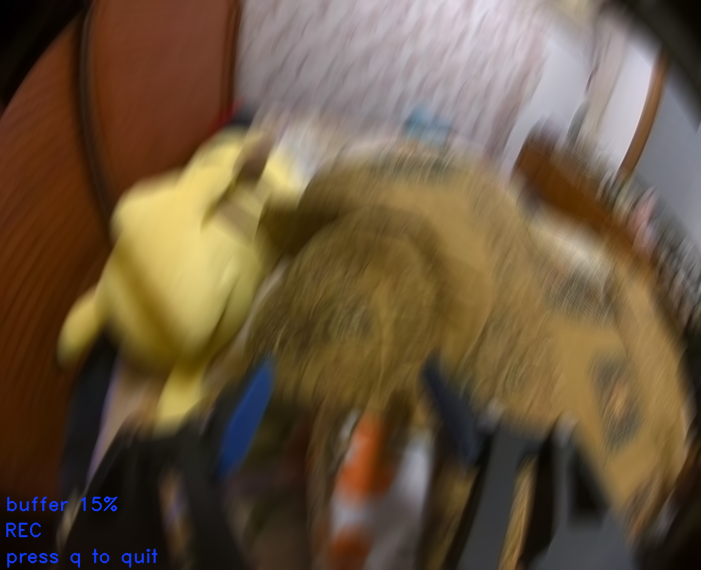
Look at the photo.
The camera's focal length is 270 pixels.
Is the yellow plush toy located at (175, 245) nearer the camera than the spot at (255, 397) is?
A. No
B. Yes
A.
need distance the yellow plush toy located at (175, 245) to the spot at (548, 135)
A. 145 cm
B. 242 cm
B.
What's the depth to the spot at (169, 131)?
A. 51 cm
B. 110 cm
A.
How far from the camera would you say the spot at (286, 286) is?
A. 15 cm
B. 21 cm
A.
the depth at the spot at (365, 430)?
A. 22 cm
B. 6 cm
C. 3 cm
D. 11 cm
D.
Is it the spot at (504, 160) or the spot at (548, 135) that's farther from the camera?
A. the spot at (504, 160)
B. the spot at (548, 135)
A.
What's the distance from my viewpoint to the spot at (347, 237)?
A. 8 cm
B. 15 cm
B.
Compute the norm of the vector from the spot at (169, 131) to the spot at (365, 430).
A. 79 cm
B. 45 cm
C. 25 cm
A.
